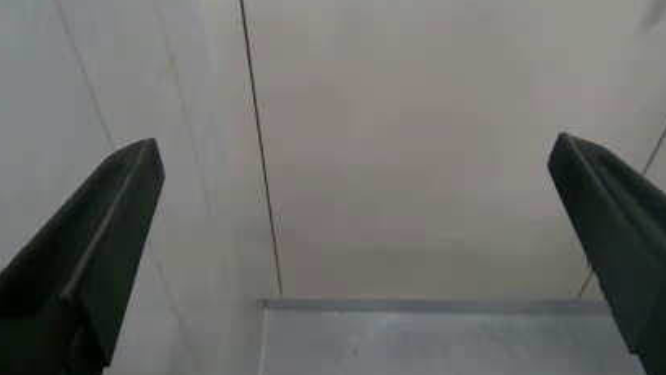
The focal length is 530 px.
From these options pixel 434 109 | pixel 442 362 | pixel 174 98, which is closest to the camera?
pixel 174 98

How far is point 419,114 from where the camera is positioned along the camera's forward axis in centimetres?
54.2

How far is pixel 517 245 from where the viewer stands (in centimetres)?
70.2

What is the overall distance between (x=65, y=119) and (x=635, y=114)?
1.735 ft

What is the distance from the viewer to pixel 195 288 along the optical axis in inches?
17.93

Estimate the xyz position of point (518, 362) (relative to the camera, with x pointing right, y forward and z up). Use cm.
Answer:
(27.6, 79.5, -26.1)

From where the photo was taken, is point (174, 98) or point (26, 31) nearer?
point (26, 31)

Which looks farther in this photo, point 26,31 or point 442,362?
point 442,362

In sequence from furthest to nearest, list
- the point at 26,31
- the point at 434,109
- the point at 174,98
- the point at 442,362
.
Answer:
the point at 442,362 → the point at 434,109 → the point at 174,98 → the point at 26,31

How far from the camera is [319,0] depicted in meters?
0.454

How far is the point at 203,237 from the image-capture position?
0.482 m

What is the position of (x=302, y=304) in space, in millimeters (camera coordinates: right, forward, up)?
(-49, 848, -186)

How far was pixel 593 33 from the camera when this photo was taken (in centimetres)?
47.4

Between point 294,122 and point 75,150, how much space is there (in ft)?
1.066

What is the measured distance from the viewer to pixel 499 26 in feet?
1.543

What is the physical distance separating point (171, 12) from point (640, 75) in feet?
1.414

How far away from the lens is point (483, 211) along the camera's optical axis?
0.650 m

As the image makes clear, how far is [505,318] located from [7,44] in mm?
807

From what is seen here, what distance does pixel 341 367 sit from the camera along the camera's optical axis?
0.784 m

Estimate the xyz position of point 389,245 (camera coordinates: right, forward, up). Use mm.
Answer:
(73, 701, -77)

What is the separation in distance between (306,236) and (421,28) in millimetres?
318

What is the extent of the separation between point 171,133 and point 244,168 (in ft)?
0.737

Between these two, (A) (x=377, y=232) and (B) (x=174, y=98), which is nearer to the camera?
(B) (x=174, y=98)
